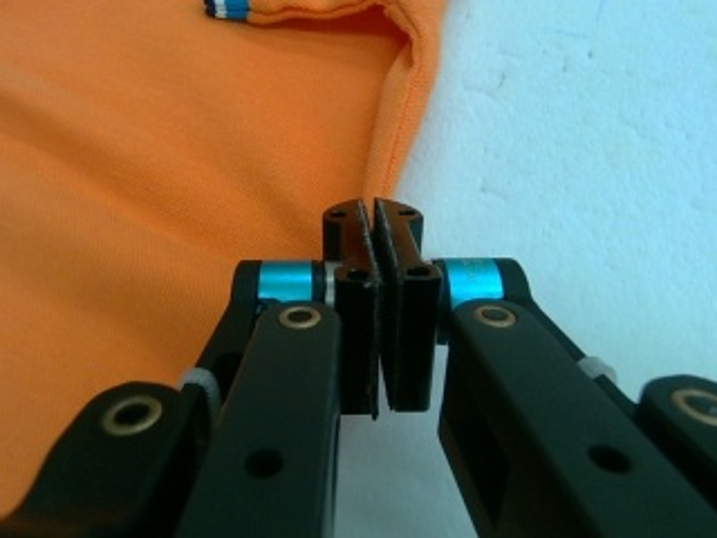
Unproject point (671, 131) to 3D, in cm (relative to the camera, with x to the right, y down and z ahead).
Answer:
(8.8, -3.9, 14.3)

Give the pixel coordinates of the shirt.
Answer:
(79, 167)

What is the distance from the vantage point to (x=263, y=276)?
0.301 feet

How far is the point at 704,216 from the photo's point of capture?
0.425 feet

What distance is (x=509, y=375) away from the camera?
6.5 centimetres

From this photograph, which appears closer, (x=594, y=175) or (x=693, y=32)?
(x=594, y=175)

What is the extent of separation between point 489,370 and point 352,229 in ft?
0.154

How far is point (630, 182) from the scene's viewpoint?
0.135 meters

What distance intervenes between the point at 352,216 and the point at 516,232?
0.048m

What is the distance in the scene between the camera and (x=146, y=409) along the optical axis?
0.200 feet

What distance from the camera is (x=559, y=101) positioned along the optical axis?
150 millimetres

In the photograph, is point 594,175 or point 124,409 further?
point 594,175

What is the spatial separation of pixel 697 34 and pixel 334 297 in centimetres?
15.4

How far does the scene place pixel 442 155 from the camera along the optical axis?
0.468 ft

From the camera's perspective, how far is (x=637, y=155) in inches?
5.49

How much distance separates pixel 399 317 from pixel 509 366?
0.025 meters

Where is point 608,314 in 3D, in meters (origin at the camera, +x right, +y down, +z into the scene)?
(0.059, 0.011, 0.119)
